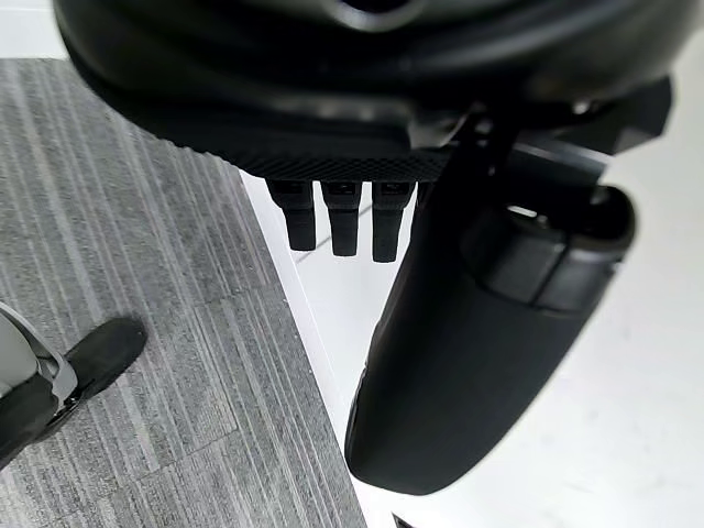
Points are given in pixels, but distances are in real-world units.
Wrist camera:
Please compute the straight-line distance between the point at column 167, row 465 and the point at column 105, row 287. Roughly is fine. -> 28cm
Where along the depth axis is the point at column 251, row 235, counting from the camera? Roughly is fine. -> 61cm
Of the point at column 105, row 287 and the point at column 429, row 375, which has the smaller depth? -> the point at column 429, row 375
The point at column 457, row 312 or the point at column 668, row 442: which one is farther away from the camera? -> the point at column 668, row 442
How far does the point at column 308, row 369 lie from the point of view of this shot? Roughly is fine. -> 61cm
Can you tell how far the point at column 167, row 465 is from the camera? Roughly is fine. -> 49cm
